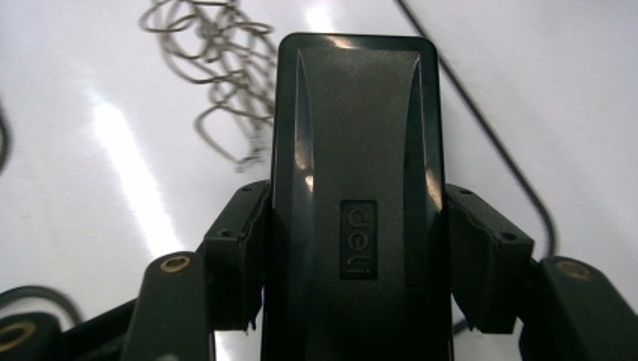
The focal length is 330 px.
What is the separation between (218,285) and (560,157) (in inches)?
5.30

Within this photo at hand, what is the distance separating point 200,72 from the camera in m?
0.13

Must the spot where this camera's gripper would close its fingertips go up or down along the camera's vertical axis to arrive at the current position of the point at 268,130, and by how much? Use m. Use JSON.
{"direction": "up", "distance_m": 0.025}

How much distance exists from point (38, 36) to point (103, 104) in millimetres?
41

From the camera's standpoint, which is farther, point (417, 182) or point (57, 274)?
point (57, 274)

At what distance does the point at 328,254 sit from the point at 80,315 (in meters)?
0.09

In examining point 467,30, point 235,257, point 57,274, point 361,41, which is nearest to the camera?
point 235,257

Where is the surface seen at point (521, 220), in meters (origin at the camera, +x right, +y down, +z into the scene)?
(0.074, 0.015, 0.119)

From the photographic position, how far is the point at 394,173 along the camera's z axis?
8.0cm

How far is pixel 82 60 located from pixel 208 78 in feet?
0.17

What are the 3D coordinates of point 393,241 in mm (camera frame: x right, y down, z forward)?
(18, 14, 77)

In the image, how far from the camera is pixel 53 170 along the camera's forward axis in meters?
0.12

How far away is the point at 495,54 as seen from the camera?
0.14m

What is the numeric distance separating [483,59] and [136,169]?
5.69 inches

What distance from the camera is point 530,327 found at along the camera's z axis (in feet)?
0.20

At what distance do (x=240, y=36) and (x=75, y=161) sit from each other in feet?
0.26

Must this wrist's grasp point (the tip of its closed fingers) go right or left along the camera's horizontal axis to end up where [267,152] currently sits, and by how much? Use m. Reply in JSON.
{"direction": "left", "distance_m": 0.028}

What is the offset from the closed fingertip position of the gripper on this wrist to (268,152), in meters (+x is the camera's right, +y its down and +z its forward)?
(-0.027, -0.017, 0.009)

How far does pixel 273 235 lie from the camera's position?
7.9cm

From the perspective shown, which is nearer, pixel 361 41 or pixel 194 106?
pixel 361 41

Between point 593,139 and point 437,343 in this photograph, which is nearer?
point 437,343

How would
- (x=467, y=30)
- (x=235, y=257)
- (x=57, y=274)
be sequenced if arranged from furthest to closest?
(x=467, y=30)
(x=57, y=274)
(x=235, y=257)

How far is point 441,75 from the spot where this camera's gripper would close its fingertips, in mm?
65

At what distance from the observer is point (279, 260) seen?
0.254 ft

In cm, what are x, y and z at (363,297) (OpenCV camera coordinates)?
(1.0, 2.7, 7.4)

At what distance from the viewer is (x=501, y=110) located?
5.17 inches

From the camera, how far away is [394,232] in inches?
3.04
